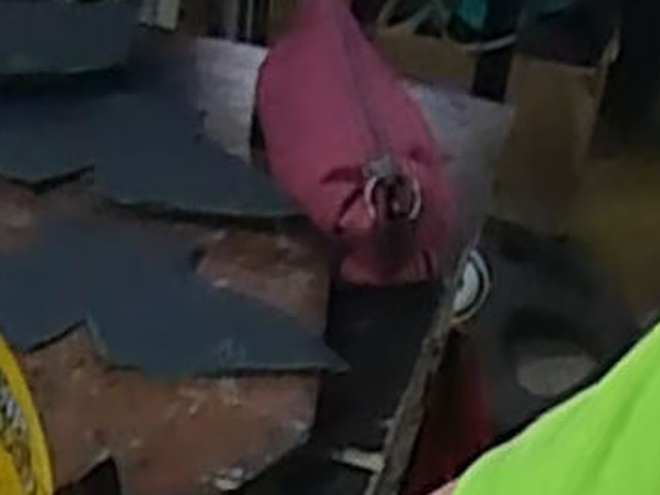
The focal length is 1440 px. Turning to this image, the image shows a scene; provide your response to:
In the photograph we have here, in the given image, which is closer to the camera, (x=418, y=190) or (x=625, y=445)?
(x=625, y=445)

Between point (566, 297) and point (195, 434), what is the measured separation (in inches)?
50.78

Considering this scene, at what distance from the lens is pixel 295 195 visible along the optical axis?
63.6 cm

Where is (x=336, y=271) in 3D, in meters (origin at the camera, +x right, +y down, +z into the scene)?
(0.003, 0.010, 0.622)

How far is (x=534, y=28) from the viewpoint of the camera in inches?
68.49

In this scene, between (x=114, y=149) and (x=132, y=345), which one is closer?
(x=132, y=345)

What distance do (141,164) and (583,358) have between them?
115.9cm

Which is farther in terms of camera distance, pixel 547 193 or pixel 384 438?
pixel 547 193

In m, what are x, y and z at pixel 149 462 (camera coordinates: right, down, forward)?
(-0.064, 0.076, 0.517)

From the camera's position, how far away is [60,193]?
2.099 feet

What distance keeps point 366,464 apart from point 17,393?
154 millimetres

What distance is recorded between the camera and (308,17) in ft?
2.446

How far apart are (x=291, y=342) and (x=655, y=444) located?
0.309 m

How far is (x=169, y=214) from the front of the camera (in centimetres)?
63.7

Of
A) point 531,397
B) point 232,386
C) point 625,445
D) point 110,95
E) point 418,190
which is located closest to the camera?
point 625,445

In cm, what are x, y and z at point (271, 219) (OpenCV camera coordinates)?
(-2.6, -1.2, 63.4)

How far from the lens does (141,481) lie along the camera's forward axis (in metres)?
0.511

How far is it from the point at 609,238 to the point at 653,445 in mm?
1586

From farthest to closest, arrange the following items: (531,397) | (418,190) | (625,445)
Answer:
(531,397) → (418,190) → (625,445)

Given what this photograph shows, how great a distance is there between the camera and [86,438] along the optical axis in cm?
52.8

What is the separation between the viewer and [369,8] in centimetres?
204.1

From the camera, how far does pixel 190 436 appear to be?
0.532 m
